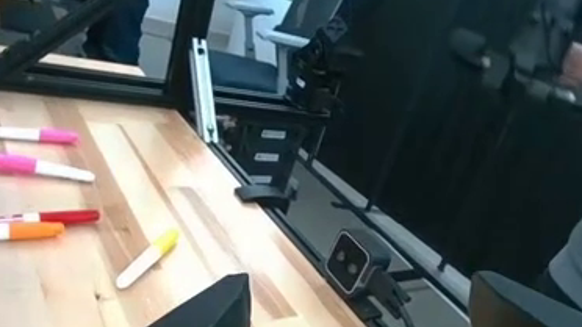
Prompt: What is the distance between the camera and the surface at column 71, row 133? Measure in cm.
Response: Roughly 56.8 centimetres from the viewpoint.

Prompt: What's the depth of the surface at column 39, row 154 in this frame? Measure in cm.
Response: Roughly 52.0 centimetres from the viewpoint.

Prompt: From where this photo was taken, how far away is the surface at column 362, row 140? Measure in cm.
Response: Looks like 272.9 centimetres.

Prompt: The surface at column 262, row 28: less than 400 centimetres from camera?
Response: Yes.

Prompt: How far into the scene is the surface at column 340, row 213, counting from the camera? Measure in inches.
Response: Somewhere near 105.4 inches.

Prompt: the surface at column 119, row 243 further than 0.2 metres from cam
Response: Yes.

